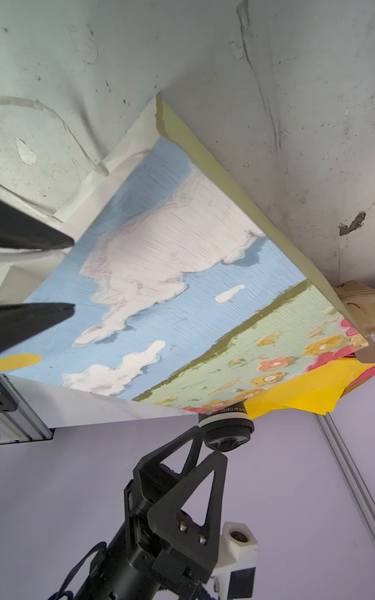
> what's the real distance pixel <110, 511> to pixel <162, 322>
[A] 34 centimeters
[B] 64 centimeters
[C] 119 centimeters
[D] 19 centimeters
[B]
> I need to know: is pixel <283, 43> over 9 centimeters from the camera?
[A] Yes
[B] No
[A]
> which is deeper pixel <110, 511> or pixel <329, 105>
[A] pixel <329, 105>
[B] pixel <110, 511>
[B]
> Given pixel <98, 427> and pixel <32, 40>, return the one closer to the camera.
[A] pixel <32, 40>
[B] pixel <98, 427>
[A]
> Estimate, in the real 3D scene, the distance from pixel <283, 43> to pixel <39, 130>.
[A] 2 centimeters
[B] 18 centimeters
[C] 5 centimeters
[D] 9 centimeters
[B]
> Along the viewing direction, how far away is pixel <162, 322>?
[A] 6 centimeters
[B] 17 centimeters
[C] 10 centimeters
[B]
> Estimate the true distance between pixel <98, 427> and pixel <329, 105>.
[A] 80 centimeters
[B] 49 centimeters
[A]
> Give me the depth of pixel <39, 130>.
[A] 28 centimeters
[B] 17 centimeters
[B]
